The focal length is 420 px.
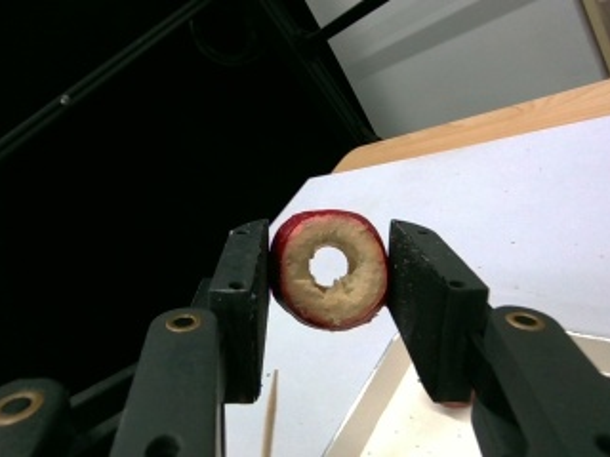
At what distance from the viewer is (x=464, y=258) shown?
12.10 inches

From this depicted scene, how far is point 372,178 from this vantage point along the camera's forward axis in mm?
505

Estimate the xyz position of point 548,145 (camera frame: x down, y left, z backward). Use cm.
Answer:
(-6.8, -19.9, -34.3)

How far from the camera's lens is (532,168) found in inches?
13.11

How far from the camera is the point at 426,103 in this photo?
166.3 centimetres

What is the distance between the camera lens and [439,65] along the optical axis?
1.525 m

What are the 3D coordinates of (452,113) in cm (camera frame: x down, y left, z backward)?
(-44.9, -57.5, -162.4)

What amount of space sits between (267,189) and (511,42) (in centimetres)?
92.3

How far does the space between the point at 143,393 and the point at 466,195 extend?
1.160 ft

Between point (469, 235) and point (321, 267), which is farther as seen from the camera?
point (321, 267)

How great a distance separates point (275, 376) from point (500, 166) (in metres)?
0.262

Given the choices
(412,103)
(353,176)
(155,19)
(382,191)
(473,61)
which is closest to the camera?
(382,191)

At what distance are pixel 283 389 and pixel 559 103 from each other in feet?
1.234

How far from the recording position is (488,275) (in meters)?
0.281

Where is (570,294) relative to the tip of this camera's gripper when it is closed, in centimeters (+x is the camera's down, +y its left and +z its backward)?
(3.0, -14.3, -12.1)

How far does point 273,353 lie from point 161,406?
0.330 m

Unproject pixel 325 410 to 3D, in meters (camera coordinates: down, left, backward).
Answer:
(0.124, -0.014, -0.282)

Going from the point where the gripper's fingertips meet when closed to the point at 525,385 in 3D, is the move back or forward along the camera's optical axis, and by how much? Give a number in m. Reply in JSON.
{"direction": "back", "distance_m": 0.059}

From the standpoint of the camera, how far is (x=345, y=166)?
2.041 ft

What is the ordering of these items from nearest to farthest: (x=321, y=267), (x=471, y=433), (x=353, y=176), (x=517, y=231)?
1. (x=471, y=433)
2. (x=517, y=231)
3. (x=321, y=267)
4. (x=353, y=176)

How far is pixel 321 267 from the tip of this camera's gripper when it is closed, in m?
0.310

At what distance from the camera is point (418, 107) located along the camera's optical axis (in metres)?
1.690

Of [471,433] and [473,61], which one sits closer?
[471,433]

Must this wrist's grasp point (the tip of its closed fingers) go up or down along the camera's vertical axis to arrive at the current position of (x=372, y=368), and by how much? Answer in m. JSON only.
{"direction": "down", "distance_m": 0.089}

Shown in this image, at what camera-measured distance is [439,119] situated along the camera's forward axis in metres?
1.675

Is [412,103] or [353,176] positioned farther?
[412,103]

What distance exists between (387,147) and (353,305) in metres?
0.532
